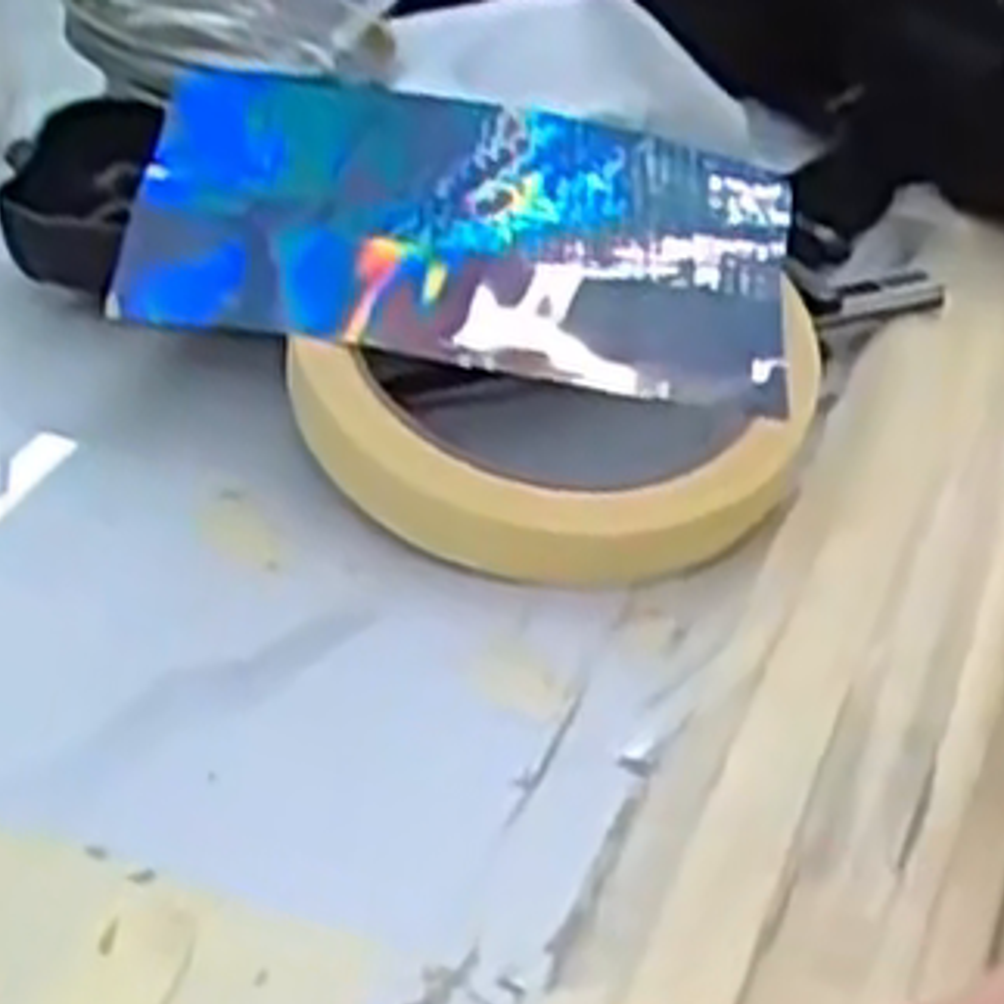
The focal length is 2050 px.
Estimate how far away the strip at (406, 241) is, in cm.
39.8
